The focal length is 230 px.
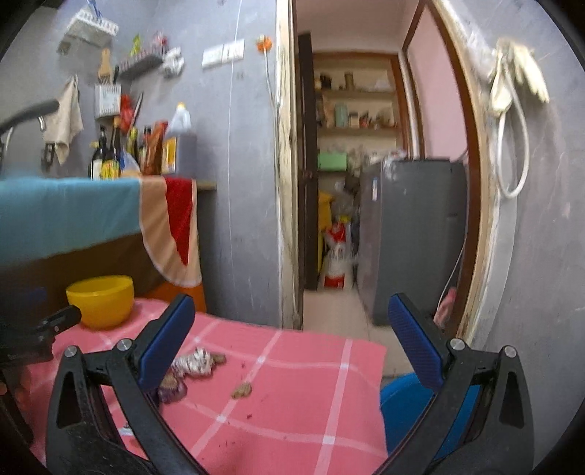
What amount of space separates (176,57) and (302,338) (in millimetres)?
1038

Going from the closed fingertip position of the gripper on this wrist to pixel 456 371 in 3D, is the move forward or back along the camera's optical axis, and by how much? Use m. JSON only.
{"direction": "back", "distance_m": 0.082}

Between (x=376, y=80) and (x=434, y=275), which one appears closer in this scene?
(x=434, y=275)

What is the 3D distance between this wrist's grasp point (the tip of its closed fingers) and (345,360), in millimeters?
168

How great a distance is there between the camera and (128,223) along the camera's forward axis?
1.224 feet

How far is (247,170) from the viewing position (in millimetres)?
668

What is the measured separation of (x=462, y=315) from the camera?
25.03 inches

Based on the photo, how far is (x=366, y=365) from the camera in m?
0.230

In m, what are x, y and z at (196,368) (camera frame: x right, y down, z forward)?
(-0.104, 0.154, 0.206)

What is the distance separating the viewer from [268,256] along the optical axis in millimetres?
705

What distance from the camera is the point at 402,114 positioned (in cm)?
154.7

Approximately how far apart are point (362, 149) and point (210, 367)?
1946mm

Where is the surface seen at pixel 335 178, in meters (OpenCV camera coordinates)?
(0.356, -0.414, 1.659)

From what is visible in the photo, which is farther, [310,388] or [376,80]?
[376,80]

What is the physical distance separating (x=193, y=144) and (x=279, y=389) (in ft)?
1.993

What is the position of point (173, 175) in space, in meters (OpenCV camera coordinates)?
(-0.308, -0.151, 0.534)

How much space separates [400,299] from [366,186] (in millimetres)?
1213

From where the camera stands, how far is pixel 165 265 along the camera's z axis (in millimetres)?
489

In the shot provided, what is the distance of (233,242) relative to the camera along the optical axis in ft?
2.357

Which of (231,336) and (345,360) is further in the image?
(231,336)

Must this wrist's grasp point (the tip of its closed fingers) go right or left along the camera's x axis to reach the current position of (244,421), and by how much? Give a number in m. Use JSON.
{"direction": "left", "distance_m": 0.043}

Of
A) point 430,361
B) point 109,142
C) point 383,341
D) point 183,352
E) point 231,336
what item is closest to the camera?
point 430,361

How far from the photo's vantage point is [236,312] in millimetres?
765

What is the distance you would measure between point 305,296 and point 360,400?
1332 mm

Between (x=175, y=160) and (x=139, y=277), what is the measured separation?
1.037ft

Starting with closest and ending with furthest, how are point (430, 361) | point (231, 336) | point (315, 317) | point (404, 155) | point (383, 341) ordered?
point (430, 361)
point (231, 336)
point (383, 341)
point (315, 317)
point (404, 155)

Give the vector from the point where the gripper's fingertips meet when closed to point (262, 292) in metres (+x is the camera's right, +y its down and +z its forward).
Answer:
(-0.088, 0.164, 0.602)
